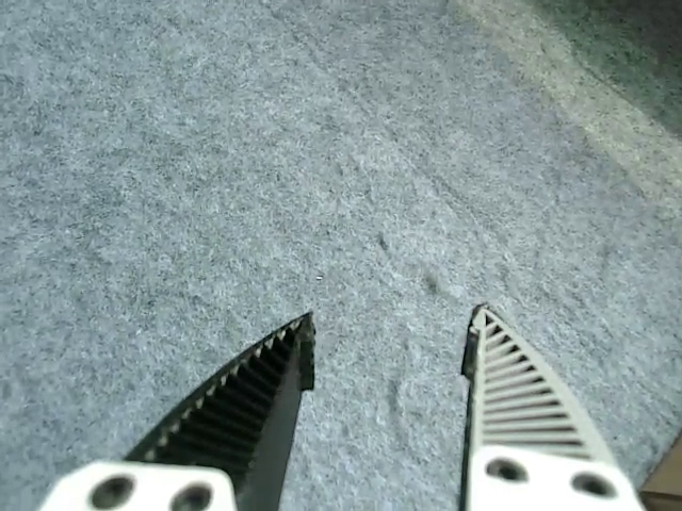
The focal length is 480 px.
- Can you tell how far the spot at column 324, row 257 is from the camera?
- Somewhere near 21.3 centimetres.
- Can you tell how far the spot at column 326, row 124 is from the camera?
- Somewhere near 23.9 centimetres.
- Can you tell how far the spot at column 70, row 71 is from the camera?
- Somewhere near 22.7 centimetres.
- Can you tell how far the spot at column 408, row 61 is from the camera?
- Somewhere near 26.3 centimetres.
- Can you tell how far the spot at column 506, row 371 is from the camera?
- Somewhere near 10.2 centimetres.
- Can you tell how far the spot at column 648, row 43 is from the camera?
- Somewhere near 29.9 centimetres.
